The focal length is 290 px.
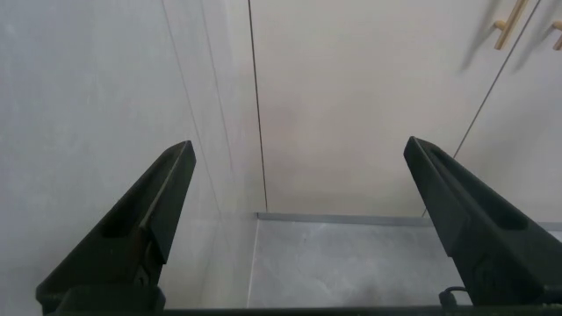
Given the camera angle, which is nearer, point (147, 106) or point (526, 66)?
point (147, 106)

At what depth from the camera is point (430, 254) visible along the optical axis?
76.7 cm

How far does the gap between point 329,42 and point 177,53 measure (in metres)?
0.260

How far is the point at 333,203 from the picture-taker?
70.3cm

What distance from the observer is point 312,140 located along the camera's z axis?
563 mm

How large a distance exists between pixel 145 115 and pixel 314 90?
339 millimetres

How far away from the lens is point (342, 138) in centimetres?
55.6

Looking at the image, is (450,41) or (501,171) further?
(501,171)

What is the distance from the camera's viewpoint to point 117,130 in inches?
6.27

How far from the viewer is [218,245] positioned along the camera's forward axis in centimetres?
38.5

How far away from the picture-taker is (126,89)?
0.164m

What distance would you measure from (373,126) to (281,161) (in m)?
0.198

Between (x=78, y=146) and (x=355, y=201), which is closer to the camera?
(x=78, y=146)

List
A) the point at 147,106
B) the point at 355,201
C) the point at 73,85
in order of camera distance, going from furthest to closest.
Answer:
the point at 355,201, the point at 147,106, the point at 73,85

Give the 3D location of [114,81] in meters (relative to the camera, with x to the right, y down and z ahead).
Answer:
(-0.089, -0.043, 0.154)

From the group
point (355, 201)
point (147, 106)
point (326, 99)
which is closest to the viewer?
point (147, 106)

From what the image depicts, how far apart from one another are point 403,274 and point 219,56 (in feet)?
2.250

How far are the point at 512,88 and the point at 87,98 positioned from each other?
1.959 ft

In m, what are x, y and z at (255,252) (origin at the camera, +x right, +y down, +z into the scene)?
(-0.063, 0.243, 0.765)

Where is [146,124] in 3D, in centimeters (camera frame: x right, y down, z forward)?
(-8.7, -2.4, 18.7)

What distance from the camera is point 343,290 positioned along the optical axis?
706 millimetres

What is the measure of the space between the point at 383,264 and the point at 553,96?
50.5cm

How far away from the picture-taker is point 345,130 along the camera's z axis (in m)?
0.541
